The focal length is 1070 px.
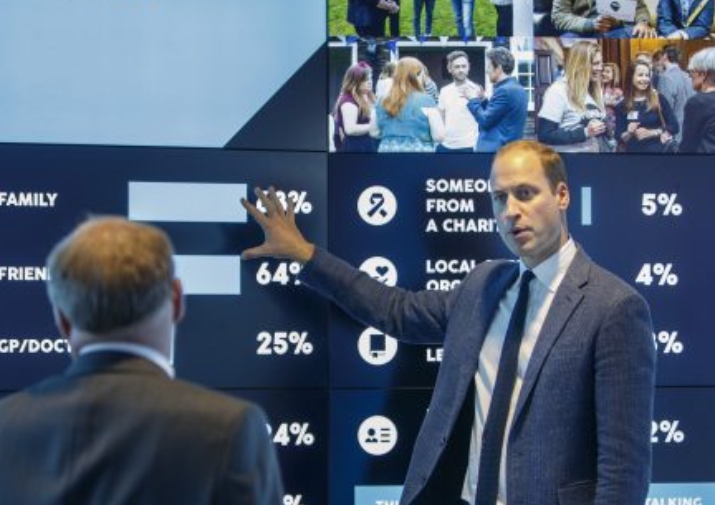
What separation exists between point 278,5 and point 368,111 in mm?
405

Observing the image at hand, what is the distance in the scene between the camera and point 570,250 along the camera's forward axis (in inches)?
101

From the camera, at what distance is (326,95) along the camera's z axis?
10.4ft

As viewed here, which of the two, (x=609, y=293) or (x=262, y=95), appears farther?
(x=262, y=95)

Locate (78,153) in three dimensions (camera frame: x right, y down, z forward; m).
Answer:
(-0.79, -0.28, 3.07)

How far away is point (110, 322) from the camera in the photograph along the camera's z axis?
1491 mm

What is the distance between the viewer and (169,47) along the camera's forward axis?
3.13m

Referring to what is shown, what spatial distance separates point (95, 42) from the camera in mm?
3096

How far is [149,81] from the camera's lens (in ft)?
10.2

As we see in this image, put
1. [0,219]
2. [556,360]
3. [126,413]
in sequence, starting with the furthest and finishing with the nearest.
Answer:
[0,219]
[556,360]
[126,413]

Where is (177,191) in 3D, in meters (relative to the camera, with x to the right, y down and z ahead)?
(-0.52, -0.18, 3.10)

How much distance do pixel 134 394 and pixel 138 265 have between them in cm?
18

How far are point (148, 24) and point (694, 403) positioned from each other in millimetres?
1949

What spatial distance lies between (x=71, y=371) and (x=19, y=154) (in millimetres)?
1698

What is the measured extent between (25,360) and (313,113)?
1.08 metres

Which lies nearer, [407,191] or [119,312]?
[119,312]

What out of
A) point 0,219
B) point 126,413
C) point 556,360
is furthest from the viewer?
point 0,219

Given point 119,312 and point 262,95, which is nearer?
point 119,312

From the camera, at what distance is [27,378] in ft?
9.96

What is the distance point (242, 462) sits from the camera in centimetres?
144

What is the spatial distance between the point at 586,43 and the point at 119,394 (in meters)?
2.18

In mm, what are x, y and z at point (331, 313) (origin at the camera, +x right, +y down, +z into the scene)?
(-75, 180, 3148)

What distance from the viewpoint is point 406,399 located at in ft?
10.3
